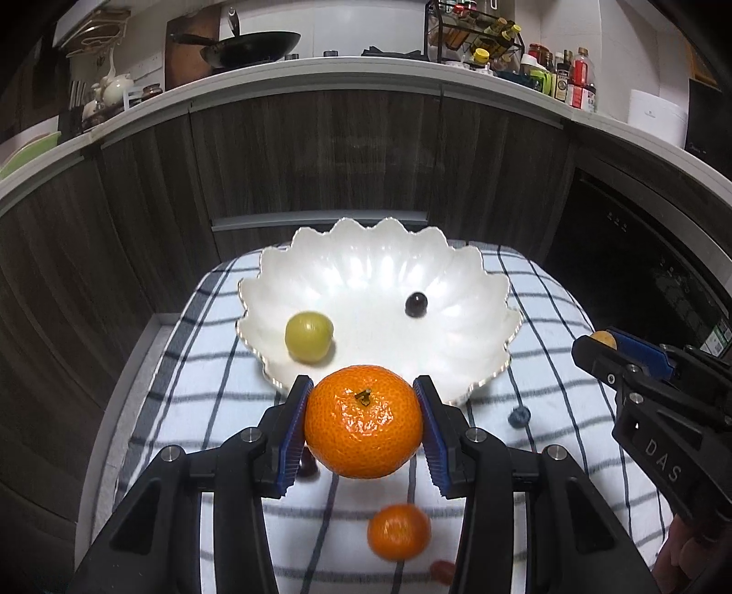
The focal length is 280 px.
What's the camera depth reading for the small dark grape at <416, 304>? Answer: 12.4 in.
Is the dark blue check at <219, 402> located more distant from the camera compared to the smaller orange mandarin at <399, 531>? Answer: yes
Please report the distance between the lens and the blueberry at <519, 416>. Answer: 8.7 in or so.
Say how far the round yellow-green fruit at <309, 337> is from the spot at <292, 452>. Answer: roughly 6.9 in
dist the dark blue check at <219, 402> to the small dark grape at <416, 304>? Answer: approx 9.2 in
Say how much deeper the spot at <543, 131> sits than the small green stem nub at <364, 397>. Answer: Roughly 16.0 in.
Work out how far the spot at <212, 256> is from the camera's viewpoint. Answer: Approximately 29.1 in.
